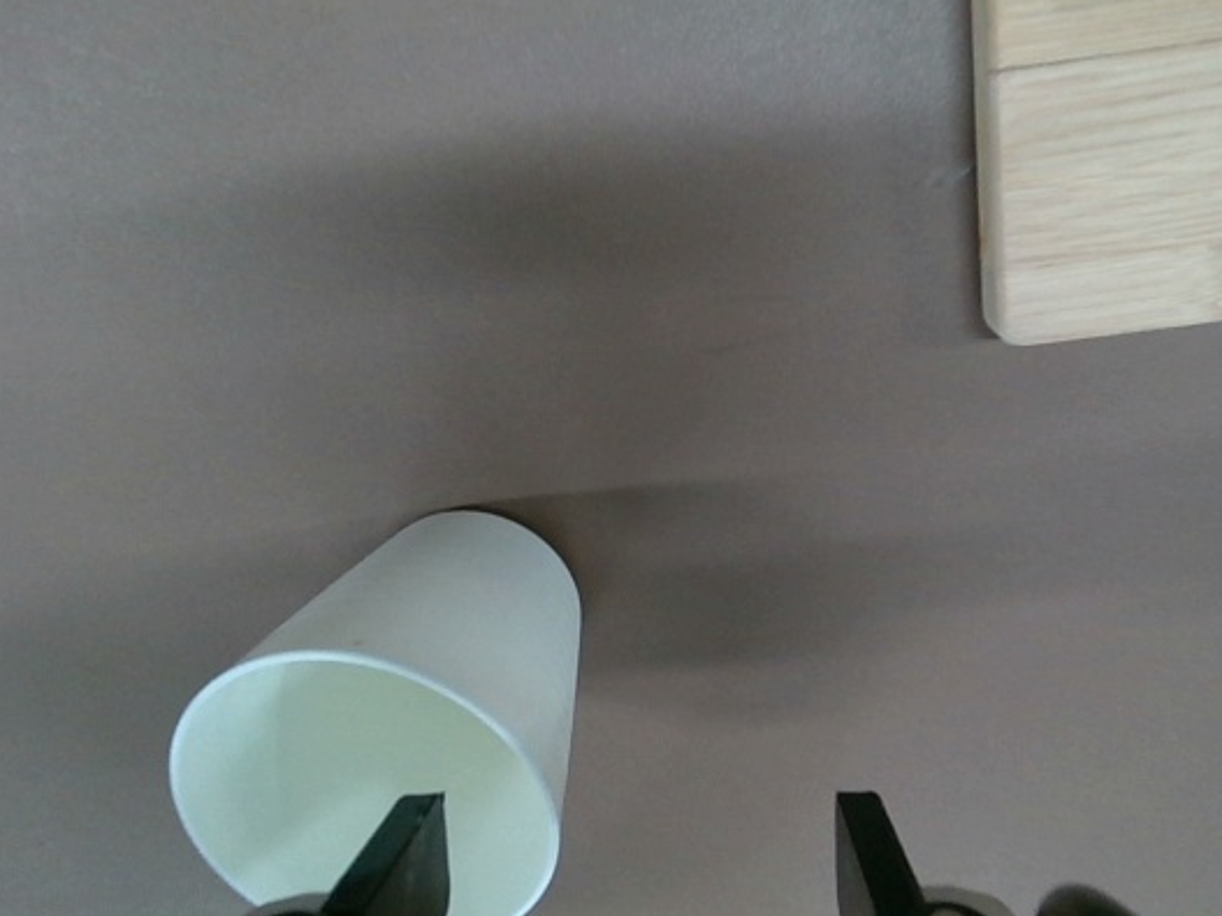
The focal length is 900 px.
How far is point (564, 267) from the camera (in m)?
0.21
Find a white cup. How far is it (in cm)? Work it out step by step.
Location: (425, 678)
Edge pixels: (194, 702), (570, 742)
Size in pixels = sqrt((570 - 194)^2 + (742 - 702)^2) = 378 px
Actual size ≈ 7.1 cm
Depth = focal length * actual size / size in pixels = 900 * 7.1 / 378 = 16.9 cm
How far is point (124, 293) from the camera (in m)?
0.21
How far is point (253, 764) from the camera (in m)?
0.19
